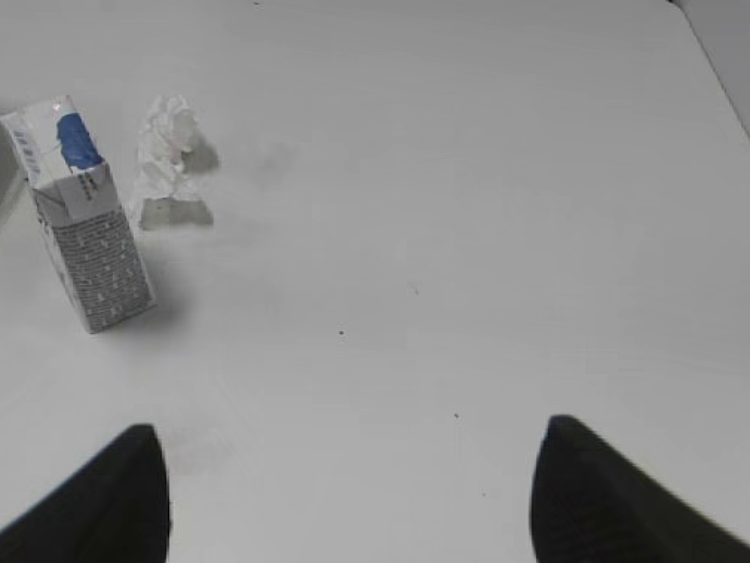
The overall length of the milk works out to 12 centimeters.
The span of the milk from edge to edge is 4 centimeters.
